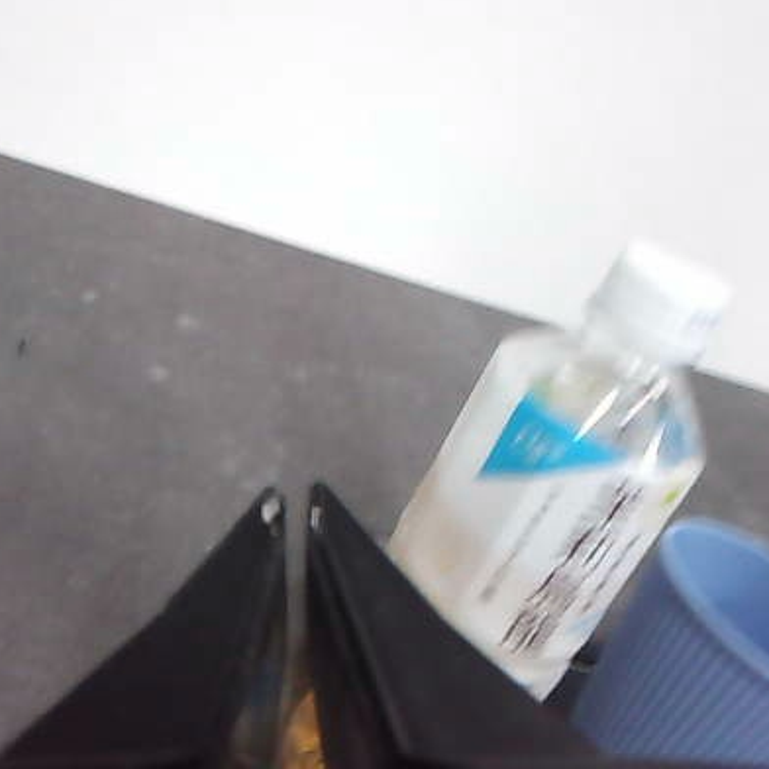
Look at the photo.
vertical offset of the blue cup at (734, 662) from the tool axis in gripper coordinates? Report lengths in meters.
0.137 m down
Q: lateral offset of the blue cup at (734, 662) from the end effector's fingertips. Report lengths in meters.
0.138 m to the right
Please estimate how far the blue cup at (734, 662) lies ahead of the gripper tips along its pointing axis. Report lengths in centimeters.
12.2 cm
